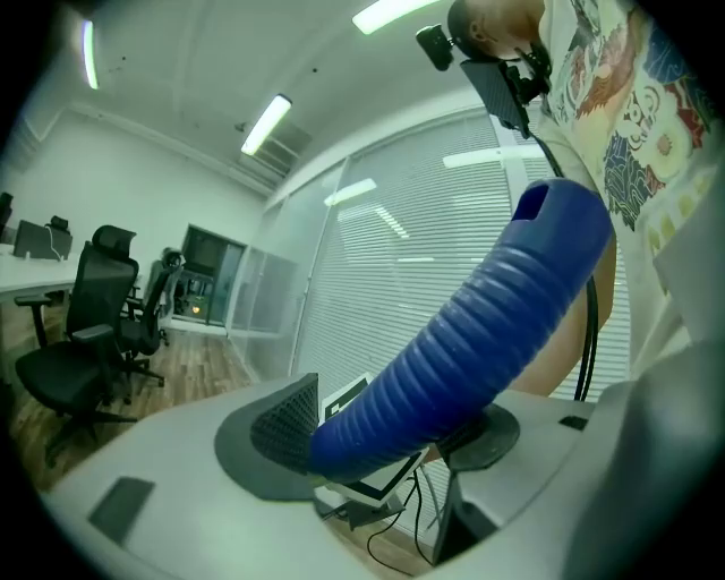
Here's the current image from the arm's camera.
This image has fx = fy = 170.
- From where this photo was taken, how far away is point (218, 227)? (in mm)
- 2465 mm
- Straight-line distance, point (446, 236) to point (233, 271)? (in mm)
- 3886 mm
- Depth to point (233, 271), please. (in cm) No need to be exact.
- 300 cm
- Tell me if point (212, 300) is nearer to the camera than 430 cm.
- yes
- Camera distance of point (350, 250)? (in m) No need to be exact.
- 1.03 m
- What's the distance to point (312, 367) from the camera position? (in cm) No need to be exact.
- 102 cm
